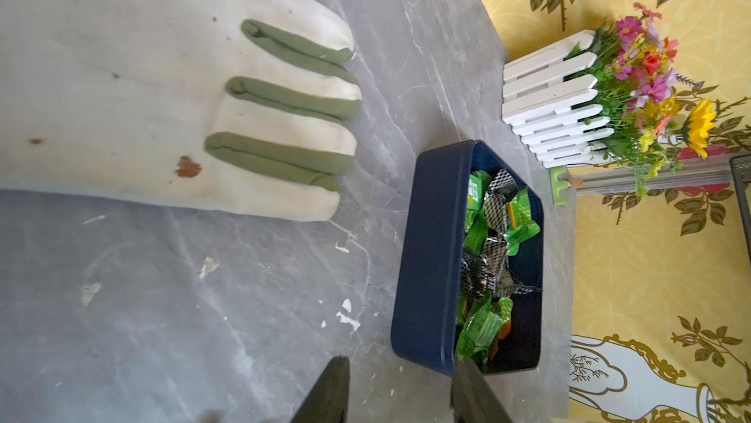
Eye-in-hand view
- What is the vertical displacement of the glove seen at 114,69 from the gripper axis in the gripper frame? A rough figure will do.
- Up by 8 centimetres.
- Compute the lateral displacement of the glove seen at 114,69 from the center of the fingertips. A rough figure will do.
- Left by 12 centimetres.
